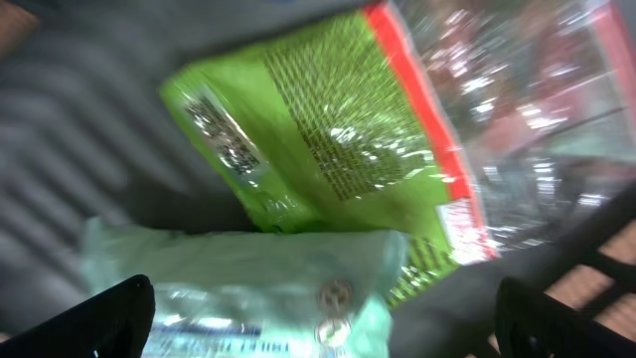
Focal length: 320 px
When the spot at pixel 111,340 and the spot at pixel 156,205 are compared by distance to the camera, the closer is the spot at pixel 111,340.
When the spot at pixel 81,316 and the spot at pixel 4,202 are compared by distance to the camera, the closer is the spot at pixel 81,316.
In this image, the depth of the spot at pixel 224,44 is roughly 13.7 centimeters.
